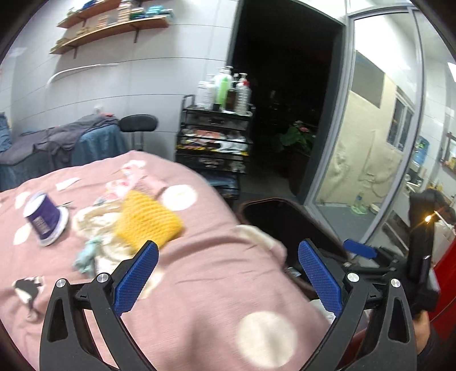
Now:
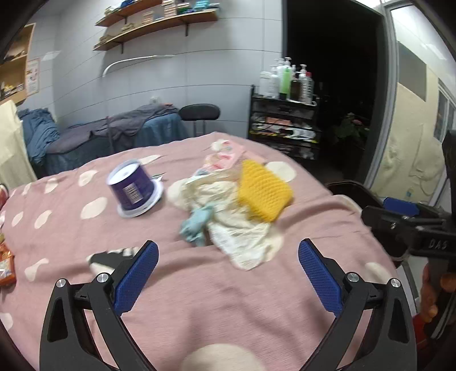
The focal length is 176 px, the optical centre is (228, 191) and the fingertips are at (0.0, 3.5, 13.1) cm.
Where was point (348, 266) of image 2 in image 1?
[215, 320]
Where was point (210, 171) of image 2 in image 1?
[107, 200]
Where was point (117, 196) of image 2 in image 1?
[33, 226]
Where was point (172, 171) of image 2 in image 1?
[80, 198]
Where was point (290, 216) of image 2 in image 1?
[169, 253]
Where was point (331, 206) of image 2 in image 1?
[221, 240]
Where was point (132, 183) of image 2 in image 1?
[39, 216]
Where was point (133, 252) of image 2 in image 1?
[42, 281]
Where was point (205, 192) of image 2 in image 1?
[96, 224]
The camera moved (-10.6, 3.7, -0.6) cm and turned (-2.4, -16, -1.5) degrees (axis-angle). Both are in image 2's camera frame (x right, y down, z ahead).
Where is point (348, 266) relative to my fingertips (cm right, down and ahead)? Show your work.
Same point in image 1: (215, 320)
Lens distortion: too large to triangulate
Estimated depth ≈ 14.7 cm
Right of the camera ≈ 13.3 cm
Down from the camera ≈ 8.3 cm
From the fingertips = (right, down, depth) − fingertips = (13.3, 8.3, 14.7) − (0.0, 3.5, 13.1) = (13.3, 4.8, 1.6) cm
If I closed now, would that point be between the fingertips? no
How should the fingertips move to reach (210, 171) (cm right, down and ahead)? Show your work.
Same point in image 1: (107, 200)
Lens distortion: too large to triangulate
Estimated depth ≈ 32.3 cm
Right of the camera ≈ -3.5 cm
Down from the camera ≈ -3.6 cm
From the fingertips = (right, down, depth) − fingertips = (-3.5, -3.6, 32.3) − (0.0, 3.5, 13.1) = (-3.5, -7.1, 19.2) cm
If I closed now, would that point be between the fingertips? no
